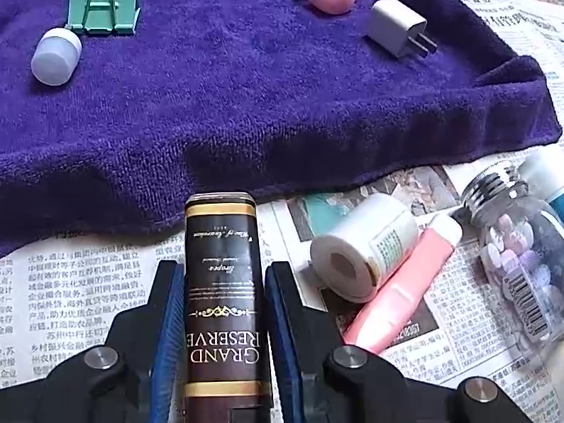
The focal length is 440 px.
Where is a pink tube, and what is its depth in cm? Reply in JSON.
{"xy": [404, 289], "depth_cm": 14.3}
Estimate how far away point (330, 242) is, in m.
0.14
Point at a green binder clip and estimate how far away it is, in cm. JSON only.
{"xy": [103, 9], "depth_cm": 23.6}
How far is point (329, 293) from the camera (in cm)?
15.3
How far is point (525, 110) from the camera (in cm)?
19.9
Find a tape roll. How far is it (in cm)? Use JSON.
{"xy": [361, 254], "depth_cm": 13.3}
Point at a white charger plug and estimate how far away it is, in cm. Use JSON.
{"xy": [400, 27], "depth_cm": 23.6}
